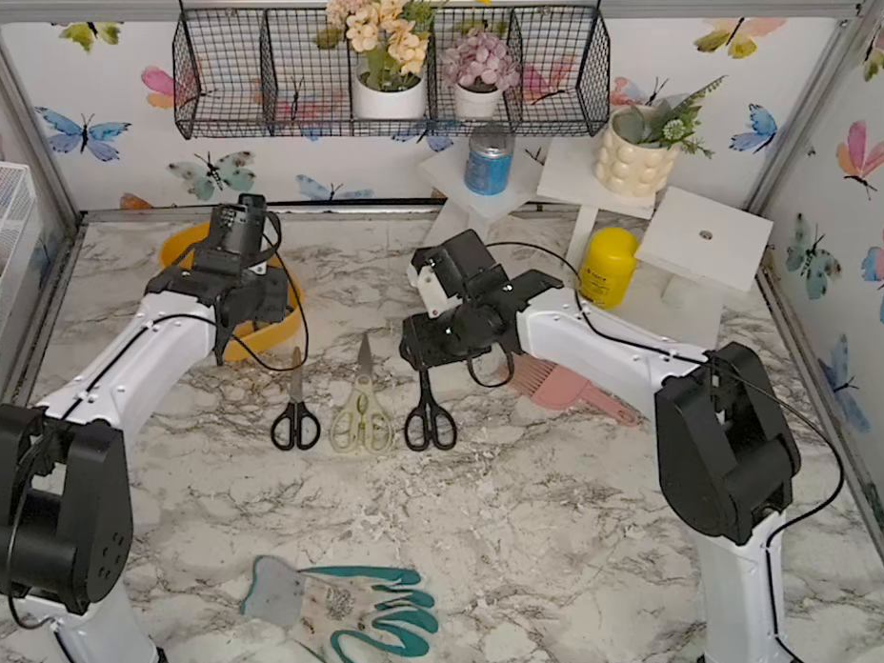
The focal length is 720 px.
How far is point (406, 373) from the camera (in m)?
1.036
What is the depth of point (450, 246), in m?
0.781
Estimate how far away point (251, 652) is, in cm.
80.6
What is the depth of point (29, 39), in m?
1.017
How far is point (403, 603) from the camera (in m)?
0.830
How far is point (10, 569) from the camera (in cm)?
48.3
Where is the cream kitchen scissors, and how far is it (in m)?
(363, 419), 0.983 m
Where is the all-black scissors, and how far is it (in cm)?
(426, 425), 98.3 cm
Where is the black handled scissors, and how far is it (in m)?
(298, 424), 0.983 m
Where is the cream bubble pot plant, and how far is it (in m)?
(634, 160), 0.891 m
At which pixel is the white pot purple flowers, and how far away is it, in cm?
(481, 67), 89.8 cm
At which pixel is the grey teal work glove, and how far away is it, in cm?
(323, 606), 82.1 cm
